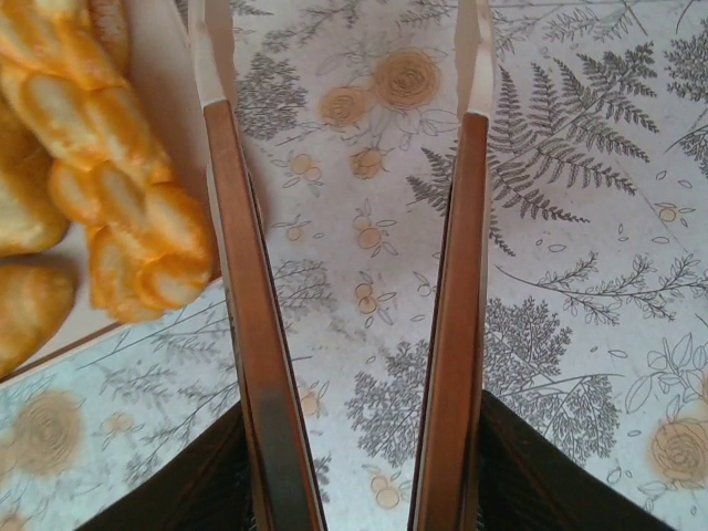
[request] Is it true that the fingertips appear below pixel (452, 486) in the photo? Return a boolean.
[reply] False.
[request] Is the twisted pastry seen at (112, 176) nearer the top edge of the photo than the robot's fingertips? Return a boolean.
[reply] True.
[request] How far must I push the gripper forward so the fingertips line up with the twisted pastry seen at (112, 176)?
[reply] ~13.6 centimeters.
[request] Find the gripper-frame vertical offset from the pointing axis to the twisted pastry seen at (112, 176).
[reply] 1.8 centimeters up.
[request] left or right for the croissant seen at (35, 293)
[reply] Left.
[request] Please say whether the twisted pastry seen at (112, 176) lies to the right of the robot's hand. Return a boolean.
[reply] False
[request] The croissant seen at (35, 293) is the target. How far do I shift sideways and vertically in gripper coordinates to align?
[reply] 17.2 centimeters left, 4.2 centimeters down.
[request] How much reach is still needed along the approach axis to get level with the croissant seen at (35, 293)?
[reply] ~12.5 centimeters.
